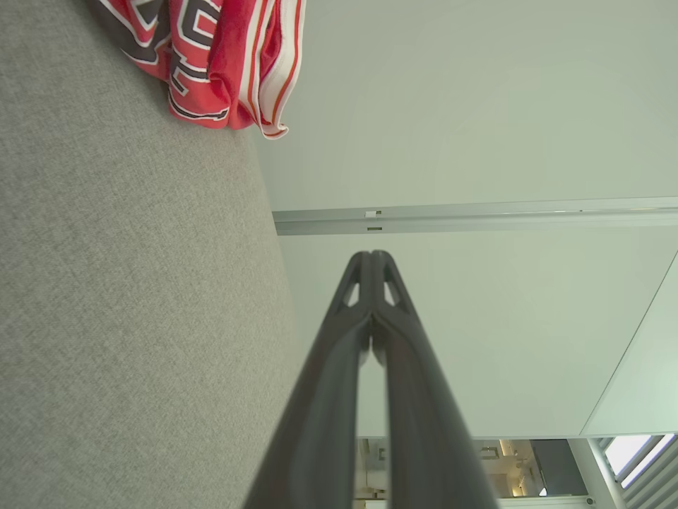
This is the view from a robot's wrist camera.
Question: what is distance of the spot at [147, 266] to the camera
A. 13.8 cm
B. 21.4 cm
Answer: B.

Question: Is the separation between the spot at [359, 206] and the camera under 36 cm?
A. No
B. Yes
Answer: A.

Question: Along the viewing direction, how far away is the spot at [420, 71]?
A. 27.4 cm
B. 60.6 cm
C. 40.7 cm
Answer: B.

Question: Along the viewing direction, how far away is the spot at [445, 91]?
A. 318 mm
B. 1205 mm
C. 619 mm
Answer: C.

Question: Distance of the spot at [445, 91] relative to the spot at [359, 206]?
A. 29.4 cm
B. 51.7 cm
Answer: A.

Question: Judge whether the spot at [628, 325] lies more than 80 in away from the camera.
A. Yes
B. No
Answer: B.

